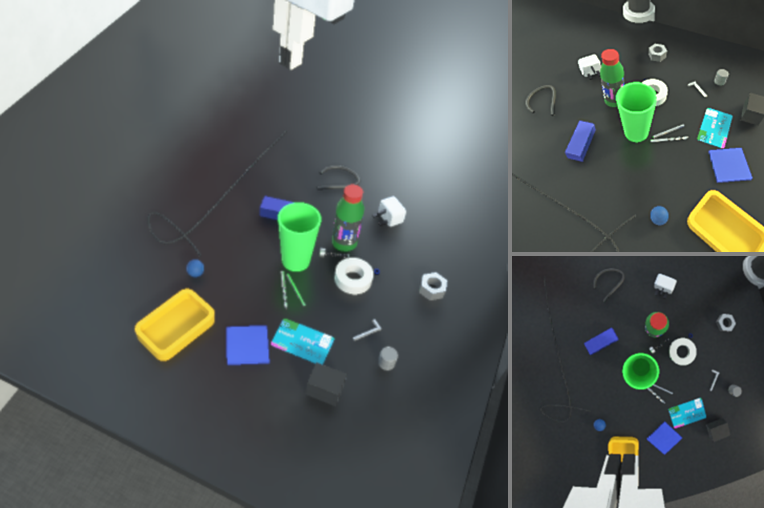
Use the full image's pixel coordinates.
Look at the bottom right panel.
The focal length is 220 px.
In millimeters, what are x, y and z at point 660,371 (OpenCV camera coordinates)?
(54, -25, 525)

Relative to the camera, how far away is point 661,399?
531mm

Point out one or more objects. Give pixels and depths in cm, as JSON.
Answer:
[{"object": "cup", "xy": [641, 371], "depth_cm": 52.2}, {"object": "bolt", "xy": [659, 344], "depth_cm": 50.6}, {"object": "card", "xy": [687, 413], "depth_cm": 53.8}, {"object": "tile", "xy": [664, 438], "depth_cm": 54.3}, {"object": "ball", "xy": [599, 424], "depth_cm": 51.9}, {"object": "block", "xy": [601, 341], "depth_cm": 49.5}]

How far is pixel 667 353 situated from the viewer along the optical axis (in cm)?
51.9

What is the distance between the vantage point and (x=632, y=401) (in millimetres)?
537

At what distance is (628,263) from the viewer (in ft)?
1.603

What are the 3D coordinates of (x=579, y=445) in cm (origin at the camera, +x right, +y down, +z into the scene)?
(-15.6, 16.8, 55.8)

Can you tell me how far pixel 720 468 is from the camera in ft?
1.836

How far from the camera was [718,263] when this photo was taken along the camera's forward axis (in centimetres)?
48.2

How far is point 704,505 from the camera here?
1428 mm

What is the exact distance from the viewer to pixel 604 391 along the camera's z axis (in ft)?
1.756
